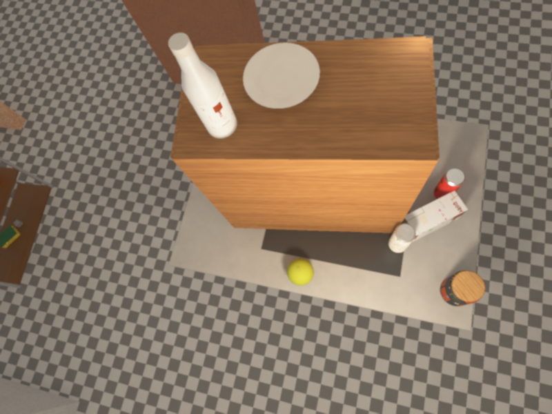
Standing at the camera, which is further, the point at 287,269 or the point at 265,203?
the point at 287,269

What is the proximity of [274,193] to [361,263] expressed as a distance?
15.75 inches

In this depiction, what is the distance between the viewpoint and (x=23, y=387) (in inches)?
75.27

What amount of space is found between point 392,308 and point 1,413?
152.0 cm

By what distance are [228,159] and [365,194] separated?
324mm

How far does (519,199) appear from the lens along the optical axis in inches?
75.33

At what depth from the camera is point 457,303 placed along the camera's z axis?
103.7cm

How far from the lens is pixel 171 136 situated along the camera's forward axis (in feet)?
7.521

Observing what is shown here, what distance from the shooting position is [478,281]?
38.86 inches

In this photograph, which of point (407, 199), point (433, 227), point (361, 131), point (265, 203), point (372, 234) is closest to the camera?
point (361, 131)

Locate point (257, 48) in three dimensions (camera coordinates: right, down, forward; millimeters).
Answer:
(-39, -326, 821)

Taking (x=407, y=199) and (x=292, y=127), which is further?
(x=407, y=199)

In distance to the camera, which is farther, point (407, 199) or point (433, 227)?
point (433, 227)

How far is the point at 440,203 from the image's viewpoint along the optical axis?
1.084 m

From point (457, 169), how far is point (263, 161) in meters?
0.603

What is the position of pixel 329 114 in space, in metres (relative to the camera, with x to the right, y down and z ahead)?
(0.101, -0.173, 0.750)

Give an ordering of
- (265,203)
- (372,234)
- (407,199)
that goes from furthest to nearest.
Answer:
1. (372,234)
2. (265,203)
3. (407,199)

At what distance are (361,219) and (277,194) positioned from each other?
0.275m

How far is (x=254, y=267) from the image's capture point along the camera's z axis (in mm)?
1201

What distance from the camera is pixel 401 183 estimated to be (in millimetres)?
808

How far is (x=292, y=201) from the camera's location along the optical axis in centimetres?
95.9

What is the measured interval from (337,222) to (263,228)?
24.4cm

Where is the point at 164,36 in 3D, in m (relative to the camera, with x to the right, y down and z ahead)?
(-0.556, -0.852, 1.990)
